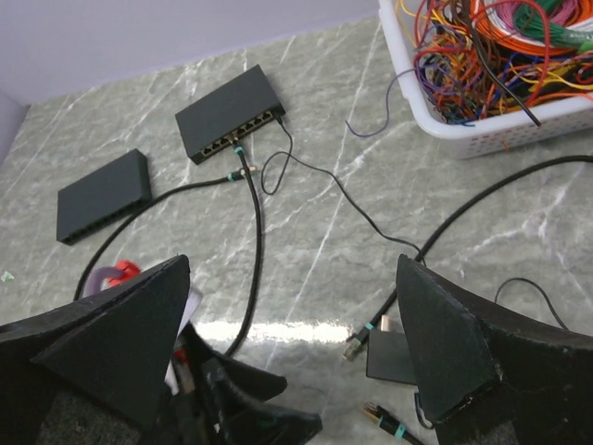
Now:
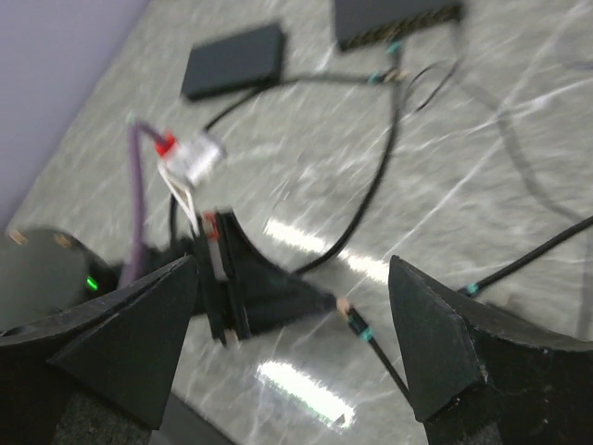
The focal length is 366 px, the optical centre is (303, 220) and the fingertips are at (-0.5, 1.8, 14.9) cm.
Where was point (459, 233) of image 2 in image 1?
[336, 281]
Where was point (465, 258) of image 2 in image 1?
[347, 300]
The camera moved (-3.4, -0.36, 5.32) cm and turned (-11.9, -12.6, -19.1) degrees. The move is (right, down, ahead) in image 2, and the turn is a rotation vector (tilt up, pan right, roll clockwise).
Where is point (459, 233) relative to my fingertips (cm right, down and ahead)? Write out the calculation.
Match in image 1: (336, 281)
Lens distortion: small
Corrected for the turn = (336, 281) rotated by (11.9, 12.6, 19.1) degrees = (408, 228)
Parallax in x = 408 − 459 = -51 px
Pixels from centre = 408 − 303 = 105 px
Depth = (focal length × move right − pixels from centre × move ahead) / parallax = (366 × (-3.4) − 105 × 5.32) / (-51) = (-1244.4 − 558.6) / (-51) = -1803 / (-51) = 35.4 cm
Right of the camera = (x − centre x) × depth / focal length = (459 − 303) × 35.4 / 366 = 15.1 cm
Down from the camera = (y − centre y) × depth / focal length = (233 − 220) × 35.4 / 366 = 1.3 cm
From the fingertips = (right, down, depth) − fingertips = (15.1, 1.3, 35.4) − (-0.5, 1.8, 14.9) = (15.6, -0.5, 20.5) cm
Is that point where the fingertips would close? no
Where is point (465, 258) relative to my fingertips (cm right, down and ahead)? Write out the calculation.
Match in image 1: (347, 300)
Lens distortion: small
Corrected for the turn = (347, 300) rotated by (11.9, 12.6, 19.1) degrees = (411, 249)
Parallax in x = 411 − 465 = -54 px
Pixels from centre = 411 − 303 = 108 px
Depth = (focal length × move right − pixels from centre × move ahead) / parallax = (366 × (-3.4) − 108 × 5.32) / (-54) = (-1244.4 − 574.56) / (-54) = -1818.96 / (-54) = 33.7 cm
Right of the camera ≈ 15.1 cm
Down from the camera ≈ 3.5 cm
From the fingertips = (right, down, depth) − fingertips = (15.1, 3.5, 33.7) − (-0.5, 1.8, 14.9) = (15.6, 1.7, 18.8) cm
Is that point where the fingertips would close? no
